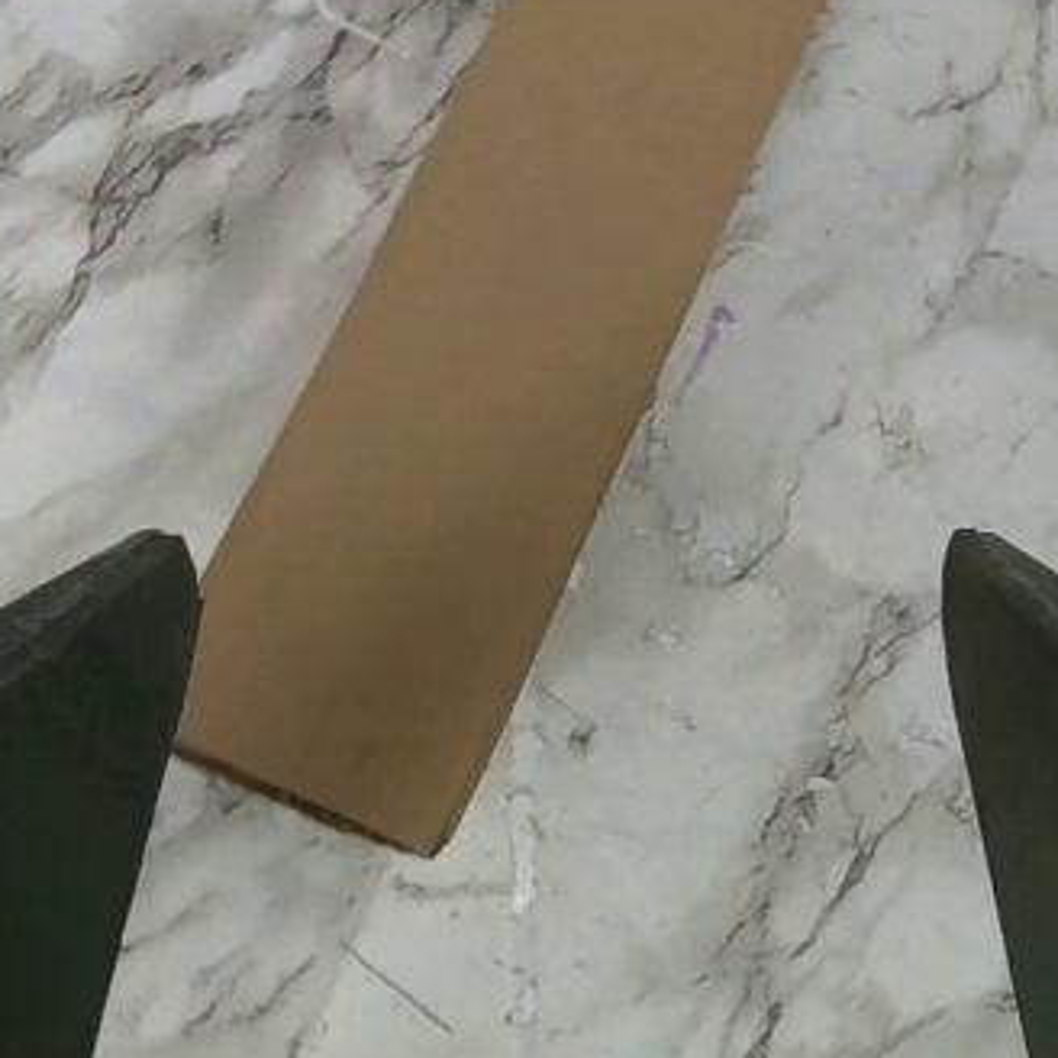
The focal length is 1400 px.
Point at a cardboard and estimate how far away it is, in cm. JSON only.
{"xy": [395, 556], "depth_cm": 21.9}
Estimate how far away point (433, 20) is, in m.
0.327
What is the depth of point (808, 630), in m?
0.329
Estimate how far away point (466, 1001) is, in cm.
30.3
